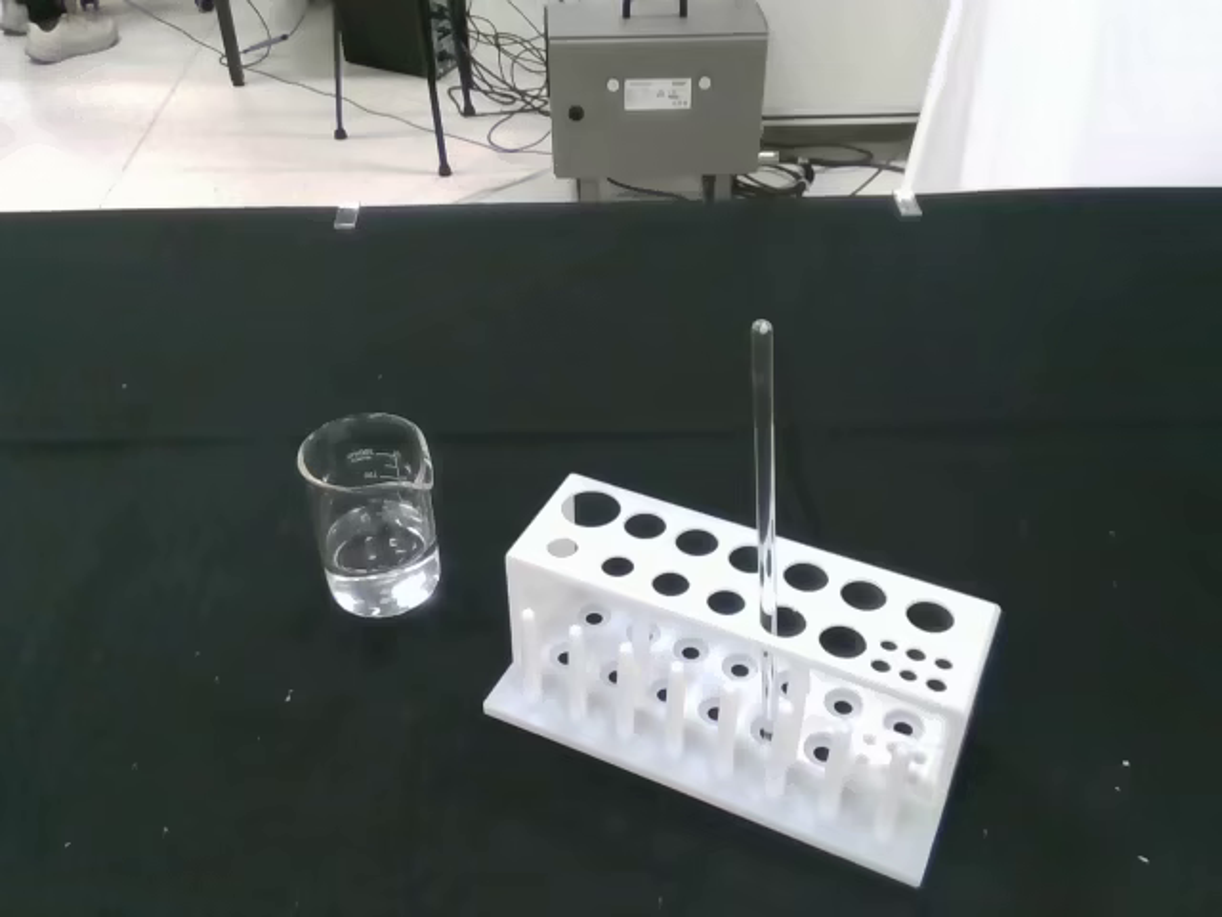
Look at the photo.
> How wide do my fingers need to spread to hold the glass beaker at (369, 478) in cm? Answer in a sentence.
That'd be about 6.2 cm.
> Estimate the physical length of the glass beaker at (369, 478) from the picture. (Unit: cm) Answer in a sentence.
I'd put the glass beaker at (369, 478) at 11.5 cm.
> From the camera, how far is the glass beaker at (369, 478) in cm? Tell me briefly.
Depth: 67.5 cm.
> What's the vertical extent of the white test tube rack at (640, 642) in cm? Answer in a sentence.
It's 9.2 cm tall.
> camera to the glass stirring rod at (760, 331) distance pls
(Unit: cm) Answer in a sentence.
The glass stirring rod at (760, 331) sits about 44.3 cm away.
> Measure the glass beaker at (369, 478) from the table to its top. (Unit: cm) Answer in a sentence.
Its top is 9.8 cm up.
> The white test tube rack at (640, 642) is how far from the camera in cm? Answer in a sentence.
It's 57.4 cm away.
